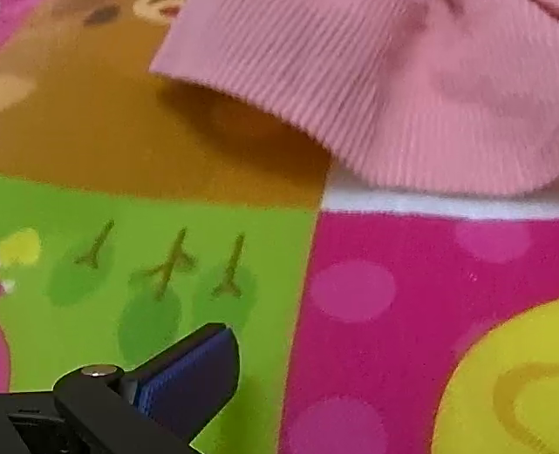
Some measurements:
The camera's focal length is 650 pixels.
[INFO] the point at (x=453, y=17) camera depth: 11.1in
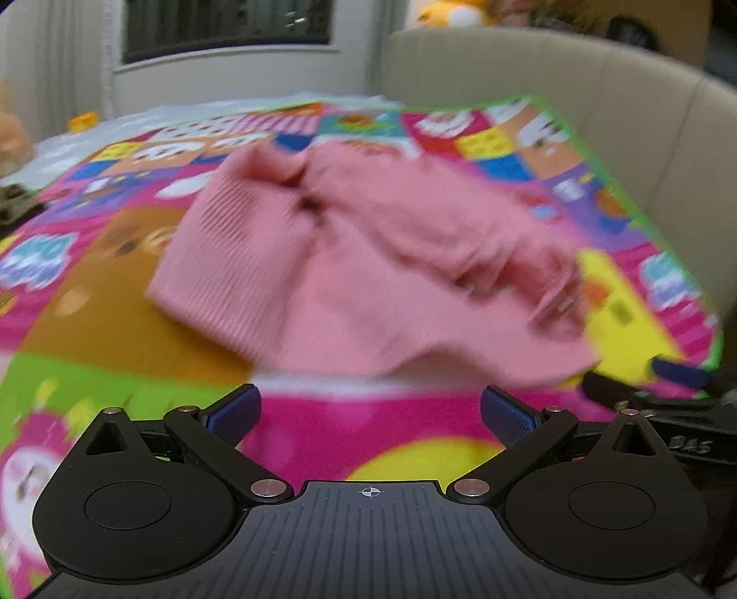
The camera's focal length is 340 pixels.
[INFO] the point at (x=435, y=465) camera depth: 6.2in
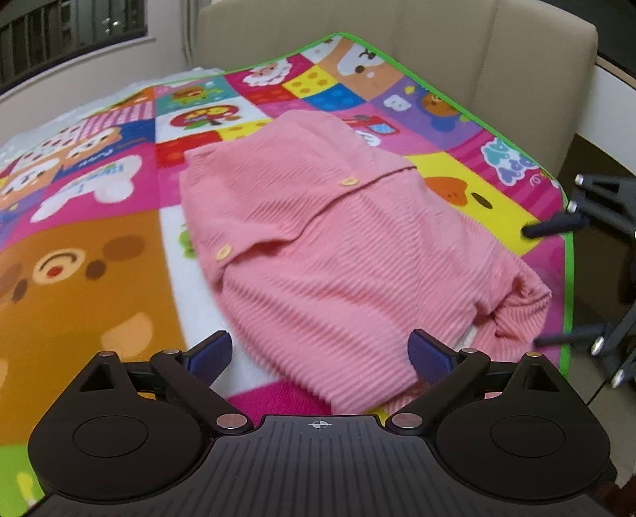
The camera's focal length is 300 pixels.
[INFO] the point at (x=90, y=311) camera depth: 5.9in
